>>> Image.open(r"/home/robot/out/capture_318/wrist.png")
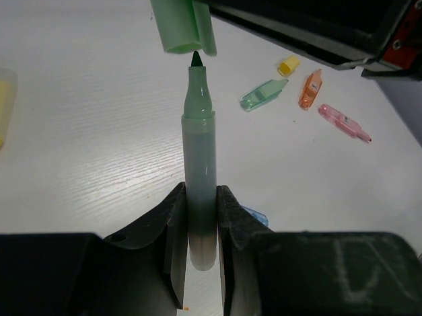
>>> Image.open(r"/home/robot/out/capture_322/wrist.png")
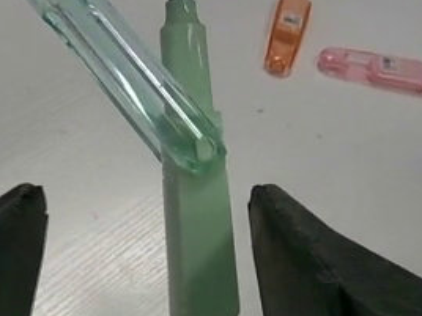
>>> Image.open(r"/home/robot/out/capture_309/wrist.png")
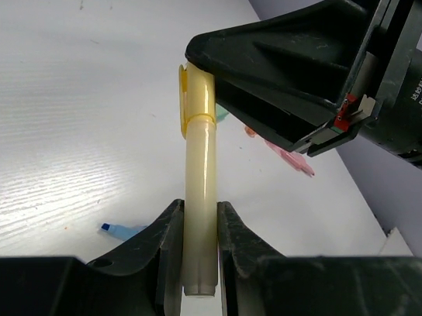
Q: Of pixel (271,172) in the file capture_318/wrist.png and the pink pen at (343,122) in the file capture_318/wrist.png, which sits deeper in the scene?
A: the pink pen at (343,122) in the file capture_318/wrist.png
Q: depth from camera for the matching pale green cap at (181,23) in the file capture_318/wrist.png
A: 0.093 metres
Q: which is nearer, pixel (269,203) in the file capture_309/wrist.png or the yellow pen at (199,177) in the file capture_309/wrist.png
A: the yellow pen at (199,177) in the file capture_309/wrist.png
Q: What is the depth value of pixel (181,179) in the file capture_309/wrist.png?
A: 0.342 metres
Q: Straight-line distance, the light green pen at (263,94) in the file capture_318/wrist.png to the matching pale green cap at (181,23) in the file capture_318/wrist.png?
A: 0.322 metres
